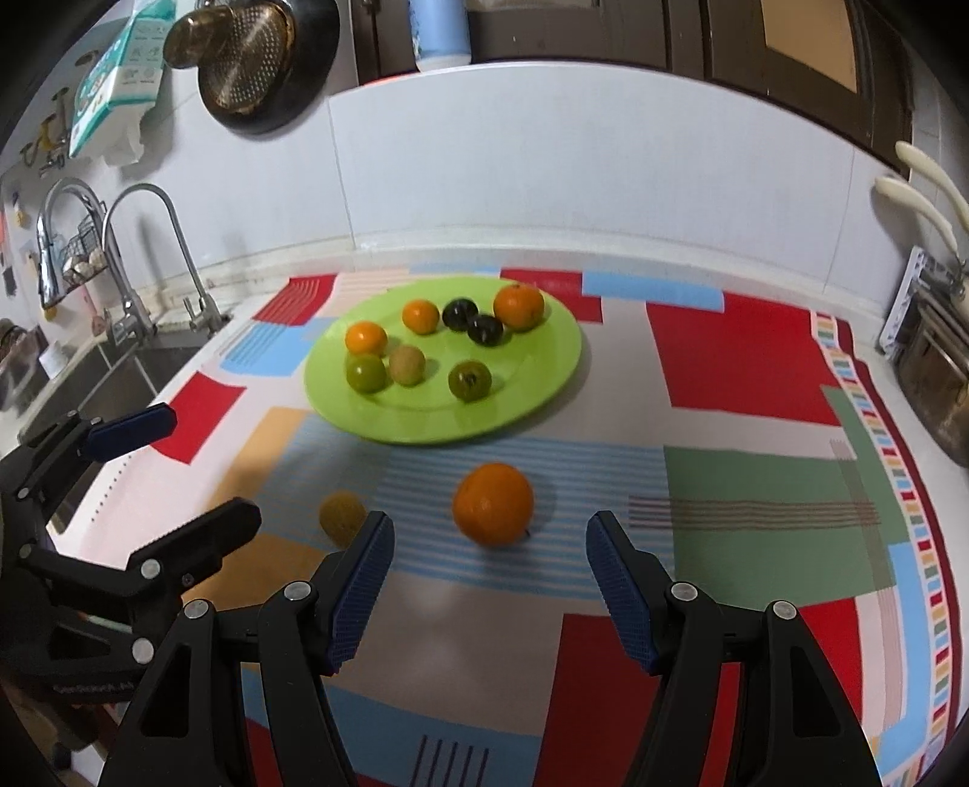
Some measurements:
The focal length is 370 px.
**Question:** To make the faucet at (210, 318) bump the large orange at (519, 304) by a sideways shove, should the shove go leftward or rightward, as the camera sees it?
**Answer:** rightward

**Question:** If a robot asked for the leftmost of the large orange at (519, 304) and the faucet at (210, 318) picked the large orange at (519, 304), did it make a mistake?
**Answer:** yes

